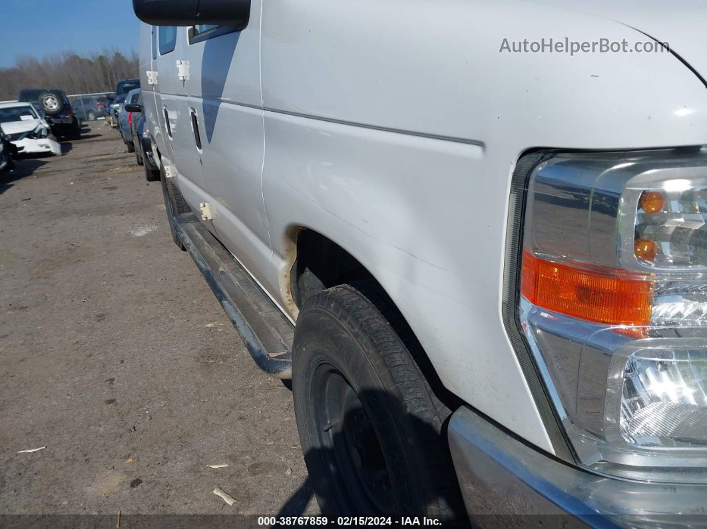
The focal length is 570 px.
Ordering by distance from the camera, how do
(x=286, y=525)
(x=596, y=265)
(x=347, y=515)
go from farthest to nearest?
(x=286, y=525), (x=347, y=515), (x=596, y=265)

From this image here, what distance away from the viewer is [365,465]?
197cm

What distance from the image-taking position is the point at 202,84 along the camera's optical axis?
9.43 ft

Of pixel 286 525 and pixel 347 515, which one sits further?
pixel 286 525

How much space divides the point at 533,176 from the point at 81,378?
11.5 ft

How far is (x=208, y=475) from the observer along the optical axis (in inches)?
108

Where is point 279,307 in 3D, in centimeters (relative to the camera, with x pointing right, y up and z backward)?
(-35, -20, -269)

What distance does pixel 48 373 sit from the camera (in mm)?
3867

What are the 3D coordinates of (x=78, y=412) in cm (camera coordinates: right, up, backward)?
(-161, -87, -335)

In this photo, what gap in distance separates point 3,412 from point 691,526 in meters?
3.65

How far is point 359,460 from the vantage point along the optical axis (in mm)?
2000

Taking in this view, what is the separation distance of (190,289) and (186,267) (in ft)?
2.24

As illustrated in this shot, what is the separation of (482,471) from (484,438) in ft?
0.23

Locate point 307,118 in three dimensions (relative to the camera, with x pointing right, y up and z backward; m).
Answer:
(-0.15, 0.47, -1.83)

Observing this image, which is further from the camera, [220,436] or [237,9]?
[220,436]

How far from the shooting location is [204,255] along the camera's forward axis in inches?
157

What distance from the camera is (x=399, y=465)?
61.8 inches

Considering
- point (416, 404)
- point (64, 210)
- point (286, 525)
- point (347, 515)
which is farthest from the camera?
point (64, 210)

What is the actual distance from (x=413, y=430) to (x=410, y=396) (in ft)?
0.28

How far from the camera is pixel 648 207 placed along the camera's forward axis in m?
1.01

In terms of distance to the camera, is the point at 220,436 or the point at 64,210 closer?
the point at 220,436

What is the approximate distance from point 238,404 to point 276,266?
1.27 m

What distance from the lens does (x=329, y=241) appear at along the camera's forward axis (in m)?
2.24
